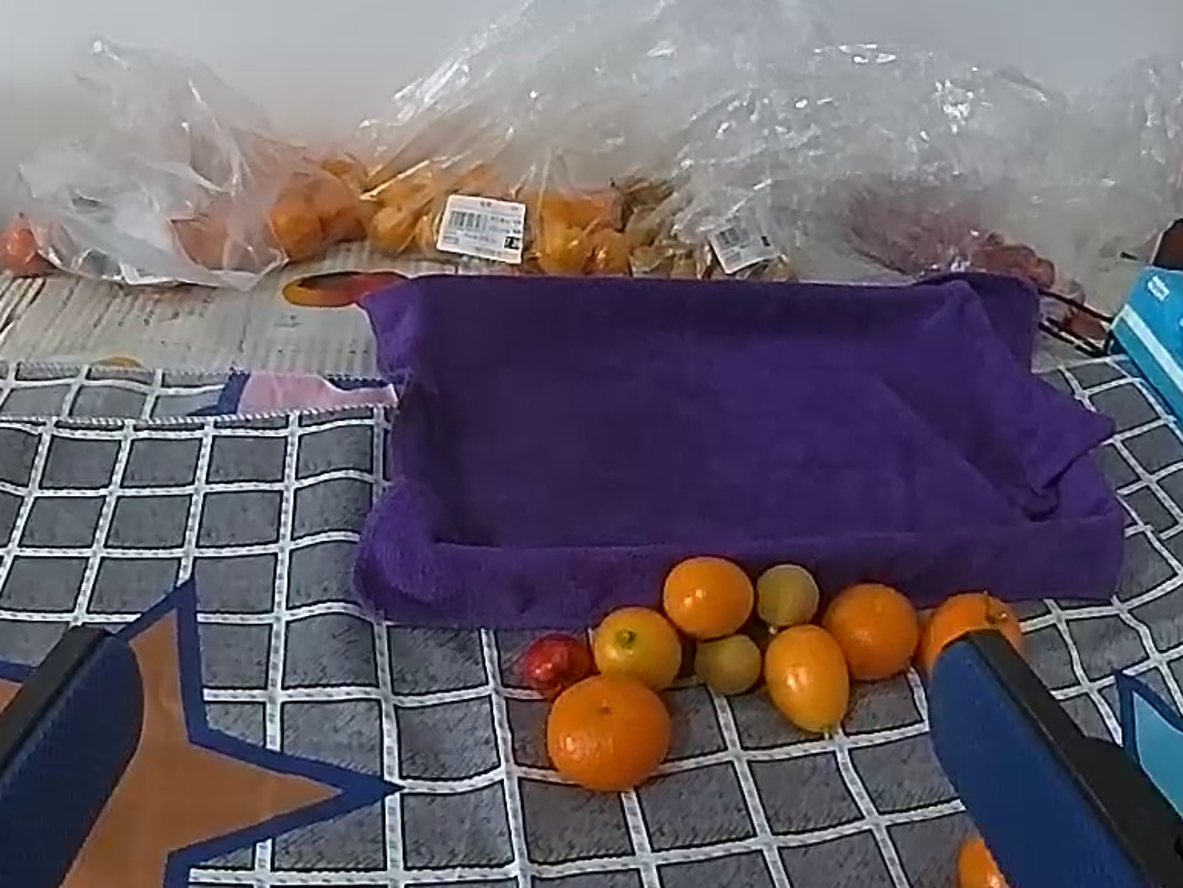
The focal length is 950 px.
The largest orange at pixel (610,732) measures 4.1 cm across.
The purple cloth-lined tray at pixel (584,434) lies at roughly 46.8 cm from the camera.
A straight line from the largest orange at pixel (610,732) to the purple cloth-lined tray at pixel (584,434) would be 19.2 cm long.
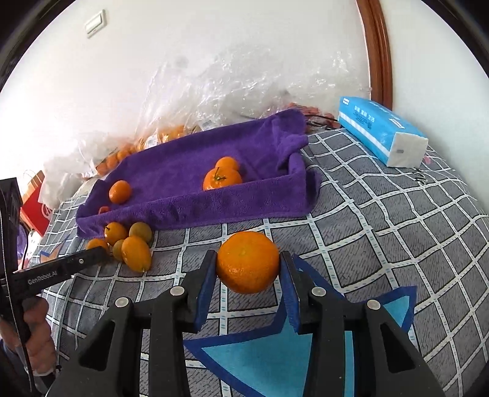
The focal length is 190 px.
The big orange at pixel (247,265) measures 3.7 cm across.
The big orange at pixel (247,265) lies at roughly 10.1 cm from the camera.
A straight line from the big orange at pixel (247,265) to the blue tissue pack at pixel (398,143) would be 23.1 cm long.
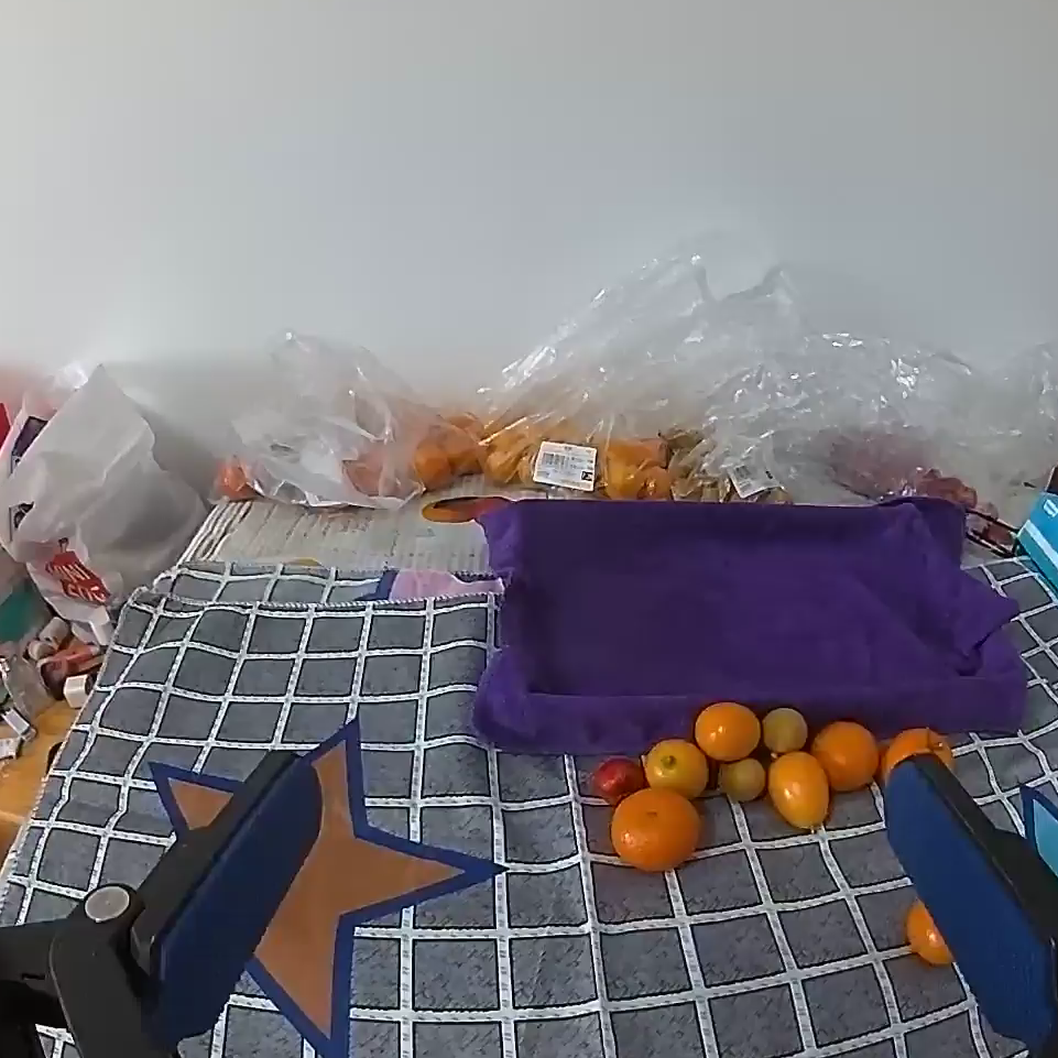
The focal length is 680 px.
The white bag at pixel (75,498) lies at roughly 47.3 cm from the camera.
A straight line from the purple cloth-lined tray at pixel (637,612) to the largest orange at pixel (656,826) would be 18.4 cm long.
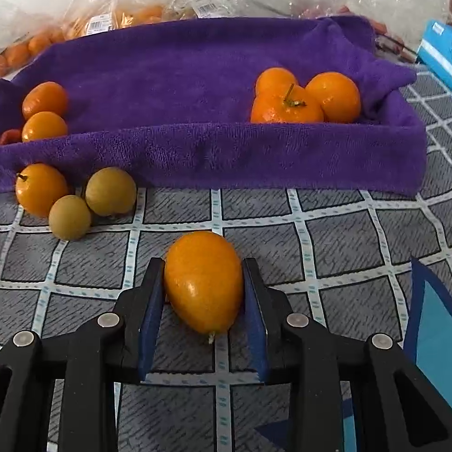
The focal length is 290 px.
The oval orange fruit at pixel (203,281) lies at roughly 9.3 cm from the camera.
